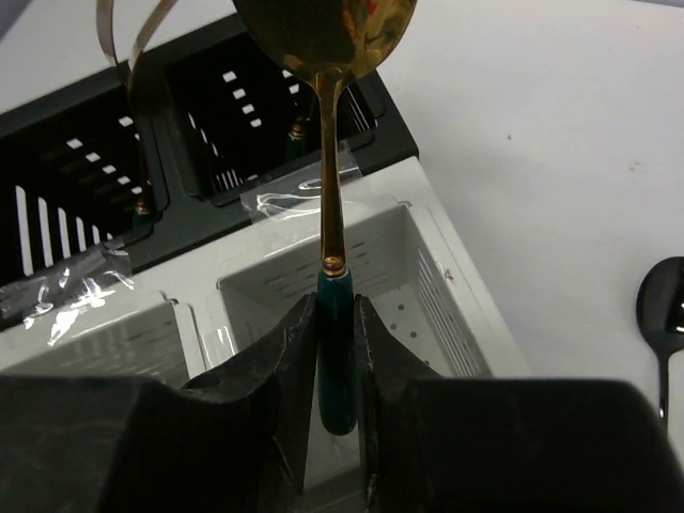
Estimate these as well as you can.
Q1. More than 2 in between the camera and the gold-headed spoon at 331,160?
A) Yes
B) No
A1. A) Yes

Q2. How far away from the viewer does the point at 258,300 sit?
A) 3.4 in
B) 6.9 in
A2. B) 6.9 in

Q3. By what amount is the point at 568,175 deeper than the point at 34,189?
A) 2.8 in
B) 4.5 in
C) 7.2 in
A3. A) 2.8 in

Q4. Give the depth of the point at 49,291 relative to the camera.
A) 3.6 in
B) 2.1 in
C) 10.9 in
D) 6.2 in
A4. D) 6.2 in

Q5. Would the point at 399,187 be farther from the viewpoint than the point at 302,415?
A) Yes
B) No
A5. A) Yes

Q6. Estimate the camera's range to the point at 185,144.
A) 6.8 in
B) 4.1 in
C) 2.5 in
A6. A) 6.8 in

